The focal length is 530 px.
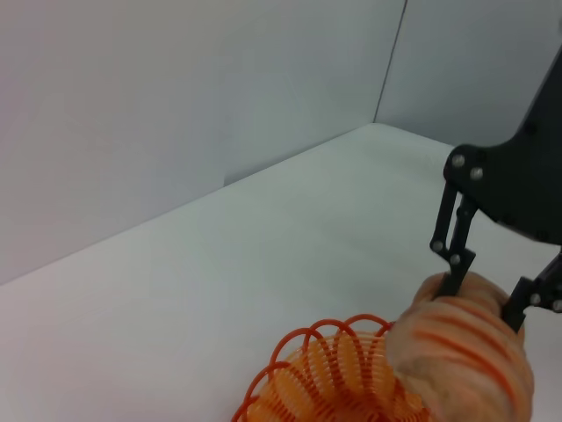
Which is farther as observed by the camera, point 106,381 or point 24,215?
point 24,215

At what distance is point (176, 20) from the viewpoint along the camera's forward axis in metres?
0.45

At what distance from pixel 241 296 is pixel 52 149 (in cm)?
18.2

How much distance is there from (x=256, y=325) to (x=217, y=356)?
45 mm

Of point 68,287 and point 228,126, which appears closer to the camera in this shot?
point 68,287

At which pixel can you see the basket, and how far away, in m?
(329,374), 0.333 m

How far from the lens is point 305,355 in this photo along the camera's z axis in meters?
0.32

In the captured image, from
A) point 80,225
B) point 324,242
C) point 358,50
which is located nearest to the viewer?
point 80,225

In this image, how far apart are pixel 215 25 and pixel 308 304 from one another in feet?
0.86

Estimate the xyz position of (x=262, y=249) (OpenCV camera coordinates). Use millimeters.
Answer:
(-12, 33, 498)

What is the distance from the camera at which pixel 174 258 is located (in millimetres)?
466

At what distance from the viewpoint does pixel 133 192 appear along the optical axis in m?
0.48

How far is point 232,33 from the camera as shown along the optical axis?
0.51 meters

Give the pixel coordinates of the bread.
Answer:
(470,365)

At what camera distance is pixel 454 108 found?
0.83m

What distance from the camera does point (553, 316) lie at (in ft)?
1.54

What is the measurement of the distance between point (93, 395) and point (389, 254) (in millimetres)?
303

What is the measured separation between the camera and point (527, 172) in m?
0.20

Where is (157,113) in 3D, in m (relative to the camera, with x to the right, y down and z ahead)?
(-0.103, -0.087, 0.469)
